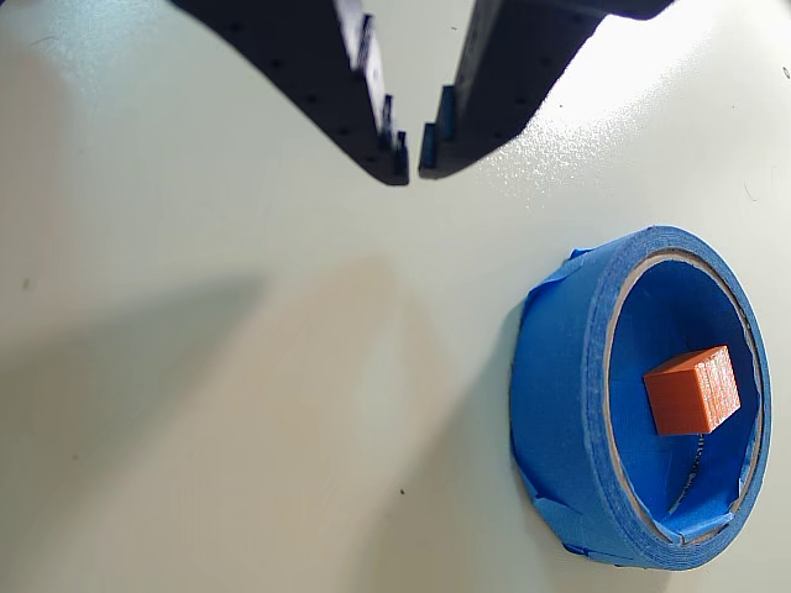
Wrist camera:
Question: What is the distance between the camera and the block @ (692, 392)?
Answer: I'd say 0.18 m.

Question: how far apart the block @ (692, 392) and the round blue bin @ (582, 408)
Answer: That's roughly 0.03 m.

